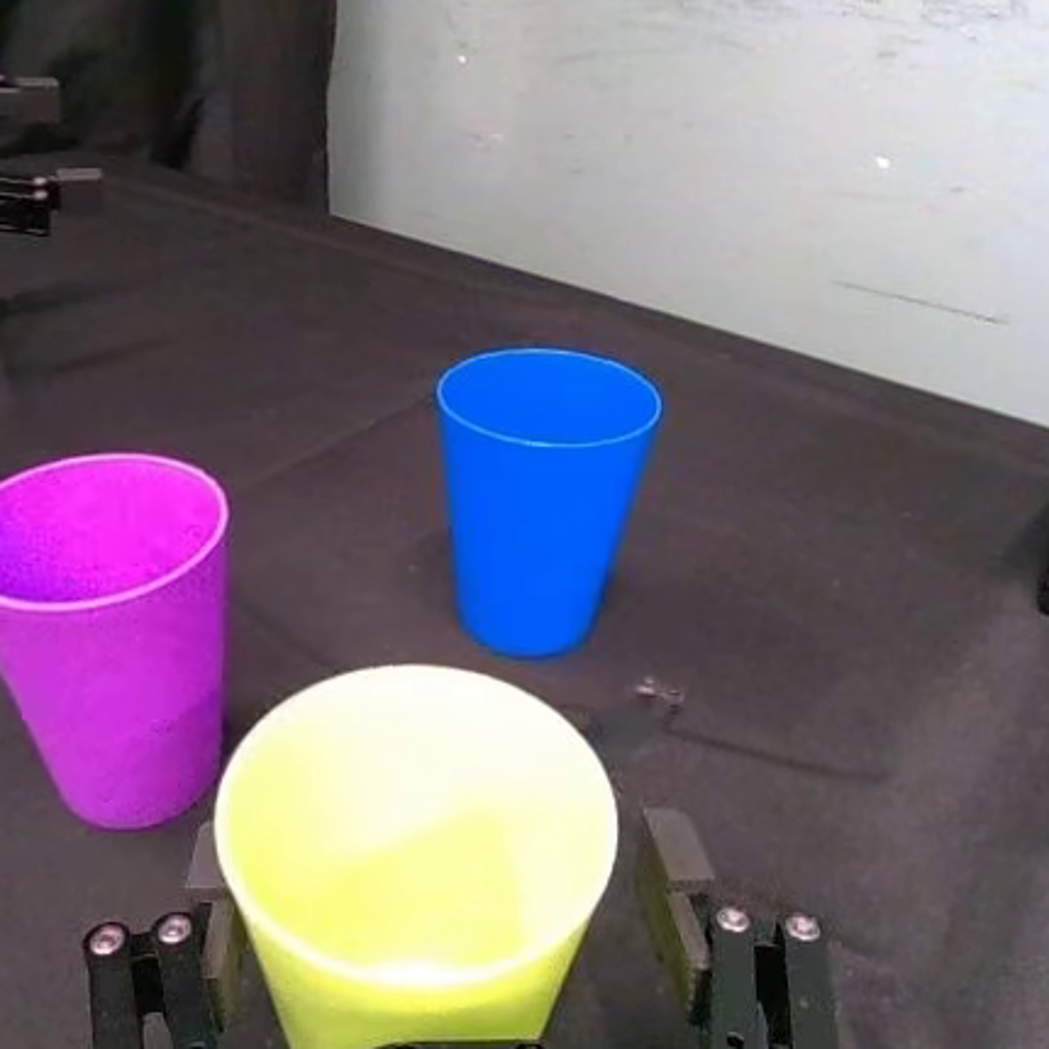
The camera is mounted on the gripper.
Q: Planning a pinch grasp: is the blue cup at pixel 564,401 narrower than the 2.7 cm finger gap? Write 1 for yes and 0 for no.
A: 0
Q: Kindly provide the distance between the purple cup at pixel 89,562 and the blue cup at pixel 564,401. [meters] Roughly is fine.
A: 0.15 m
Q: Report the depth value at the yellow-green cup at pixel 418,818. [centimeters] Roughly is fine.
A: 19 cm
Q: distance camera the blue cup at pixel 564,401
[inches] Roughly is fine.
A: 12 in
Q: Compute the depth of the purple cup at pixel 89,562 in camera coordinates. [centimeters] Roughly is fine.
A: 26 cm
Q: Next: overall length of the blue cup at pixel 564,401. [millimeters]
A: 96 mm
